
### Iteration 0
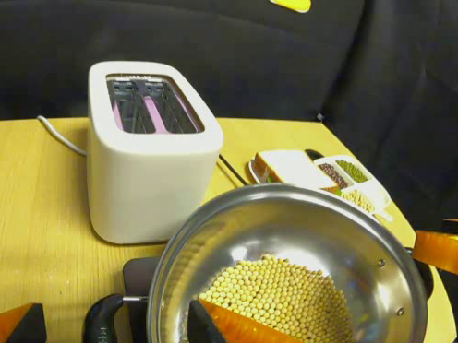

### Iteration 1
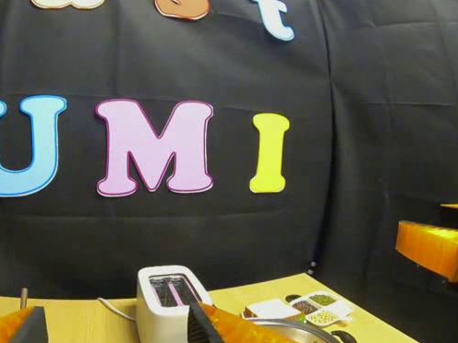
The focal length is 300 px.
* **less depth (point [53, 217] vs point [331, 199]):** point [53, 217]
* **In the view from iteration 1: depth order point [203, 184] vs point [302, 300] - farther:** point [203, 184]
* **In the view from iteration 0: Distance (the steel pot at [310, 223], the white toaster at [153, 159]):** 192 mm
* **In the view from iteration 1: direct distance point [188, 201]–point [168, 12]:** 703 mm
